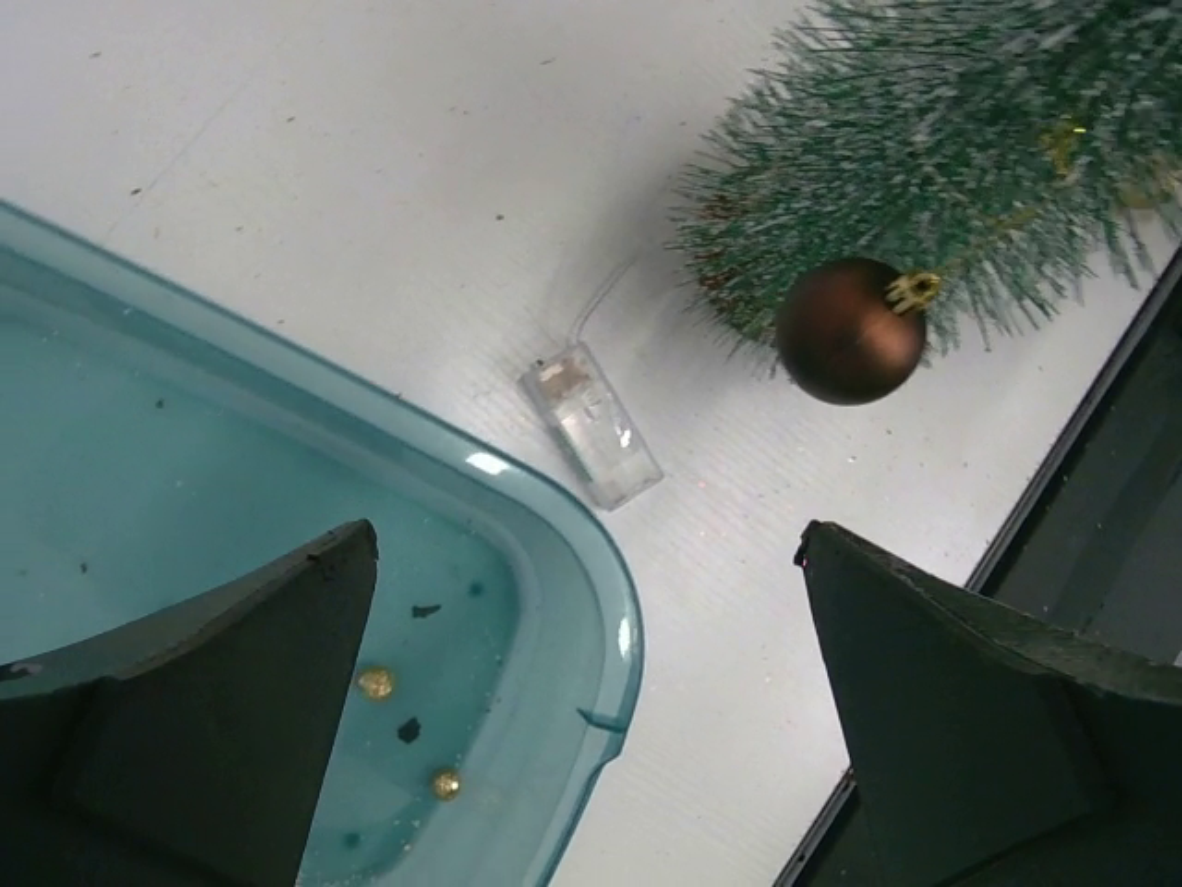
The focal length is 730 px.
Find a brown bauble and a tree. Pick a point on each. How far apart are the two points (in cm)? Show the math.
Brown bauble: at (846, 350), depth ≈ 21.9 cm
Tree: at (963, 139), depth ≈ 18.0 cm
Offset in the image plane ≈ 5.0 cm
Depth offset = 21.9 - 18.0 = 3.9 cm
Distance = √(offset in the image plane² + depth offset²) = √(5.0² + 3.9²) = 6.3 cm
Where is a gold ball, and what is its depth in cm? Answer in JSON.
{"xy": [446, 784], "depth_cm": 33.7}
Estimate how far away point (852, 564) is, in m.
0.122
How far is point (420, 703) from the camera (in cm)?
34.0
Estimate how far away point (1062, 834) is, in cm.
6.8
